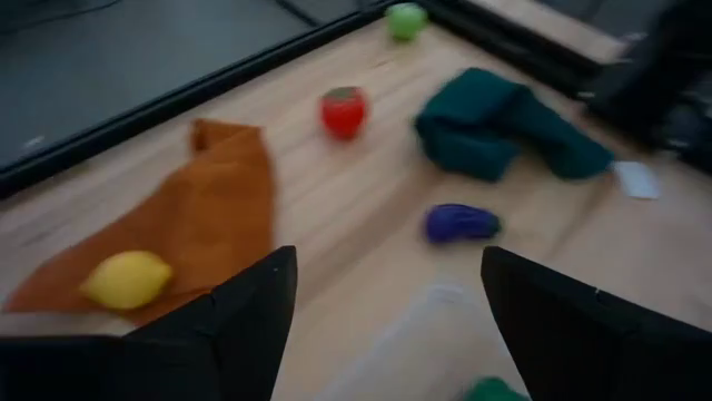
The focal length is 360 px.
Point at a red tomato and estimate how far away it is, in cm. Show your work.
Pixel: (344, 114)
Edges: (343, 87), (343, 140)
Span in pixels = 140 - 87 = 53 px
Actual span ~ 5.6 cm
Distance from the camera = focal length * actual span / span in pixels = 360 * 5.6 / 53 = 38.0 cm
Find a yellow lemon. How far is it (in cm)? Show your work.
Pixel: (126, 277)
Edges: (106, 259), (149, 302)
Span in pixels = sqrt((149 - 106)**2 + (302 - 259)**2) = 61 px
Actual span ~ 4.6 cm
Distance from the camera = focal length * actual span / span in pixels = 360 * 4.6 / 61 = 27.1 cm
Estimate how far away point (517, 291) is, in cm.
8.7
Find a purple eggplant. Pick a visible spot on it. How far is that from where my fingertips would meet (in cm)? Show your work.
Where the fingertips would meet: at (391, 267), depth ~ 11.0 cm
Purple eggplant: at (462, 223), depth ~ 32.0 cm
Ahead = object depth - fingertip depth = 32.0 - 11.0 = 21.0 cm
Right of the fingertips ~ 8.2 cm
Down from the fingertips ~ -0.2 cm
Straight-line distance = sqrt(ahead**2 + right**2 + down**2) = sqrt(21.0**2 + 8.2**2 + (-0.2)**2) = 22.5 cm
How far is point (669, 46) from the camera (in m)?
0.35
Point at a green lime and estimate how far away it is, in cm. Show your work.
Pixel: (406, 18)
Edges: (387, 22), (427, 22)
Span in pixels = 427 - 387 = 40 px
Actual span ~ 5.7 cm
Distance from the camera = focal length * actual span / span in pixels = 360 * 5.7 / 40 = 51.3 cm
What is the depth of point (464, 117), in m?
0.37
